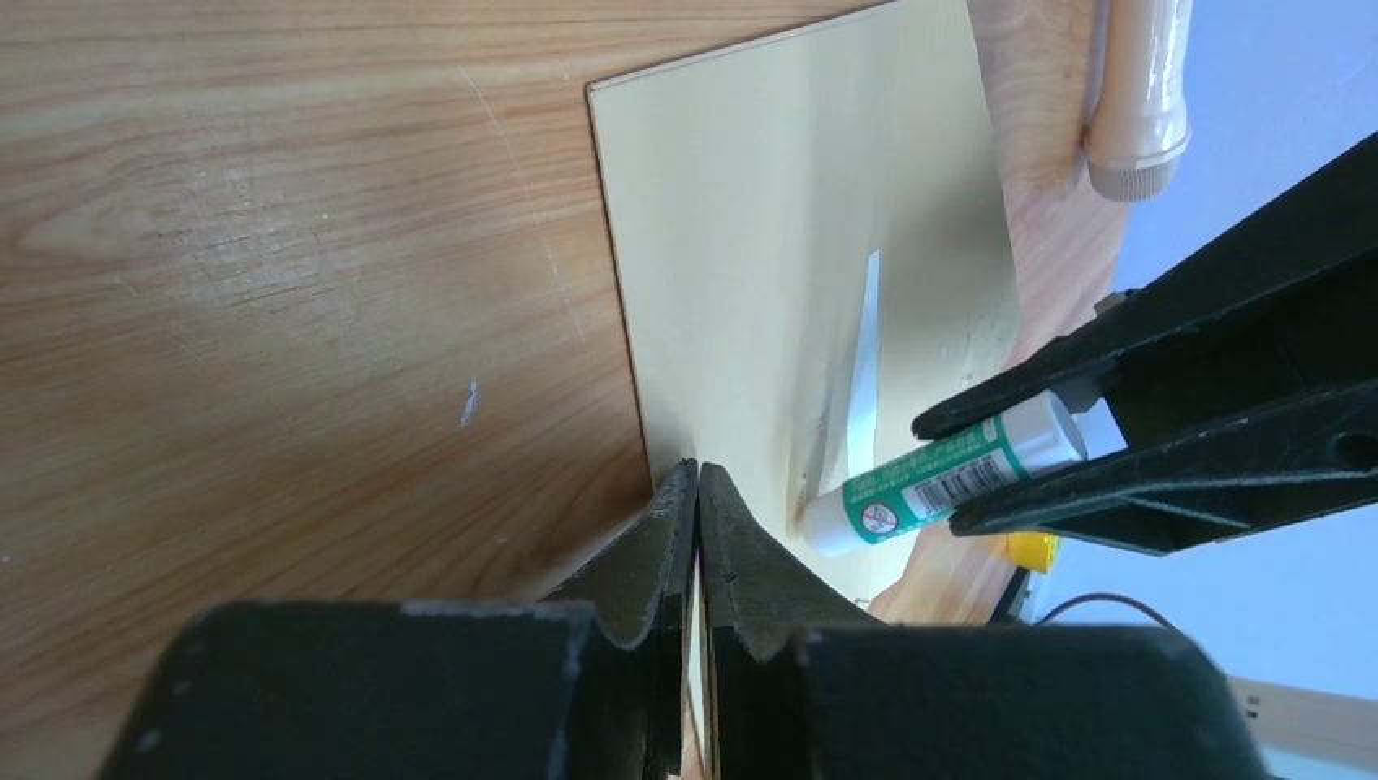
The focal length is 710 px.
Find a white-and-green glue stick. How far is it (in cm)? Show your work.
Pixel: (1021, 446)
Edge pixels: (926, 446), (953, 510)
Apparent size = sqrt((953 - 926)**2 + (510 - 446)**2) = 69 px
True size ~ 1.7 cm
Distance = focal length * true size / apparent size = 710 * 1.7 / 69 = 17.5 cm
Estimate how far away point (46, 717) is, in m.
0.071
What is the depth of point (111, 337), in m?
0.067
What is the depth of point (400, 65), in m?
0.082
